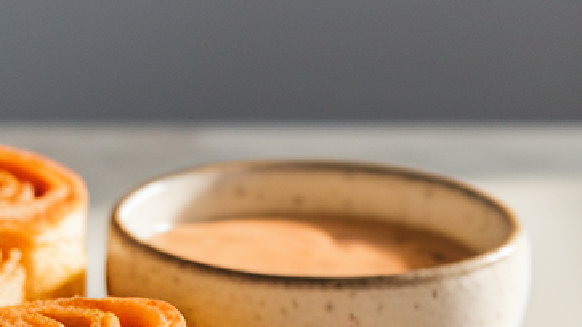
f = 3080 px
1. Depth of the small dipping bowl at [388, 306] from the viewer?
666 millimeters.
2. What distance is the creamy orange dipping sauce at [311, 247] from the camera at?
719 millimeters.
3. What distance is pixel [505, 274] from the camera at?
679 millimeters.
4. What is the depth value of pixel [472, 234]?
712 millimeters.
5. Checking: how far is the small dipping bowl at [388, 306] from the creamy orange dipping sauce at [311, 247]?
55 millimeters.
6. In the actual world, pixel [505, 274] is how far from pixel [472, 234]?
34 millimeters.
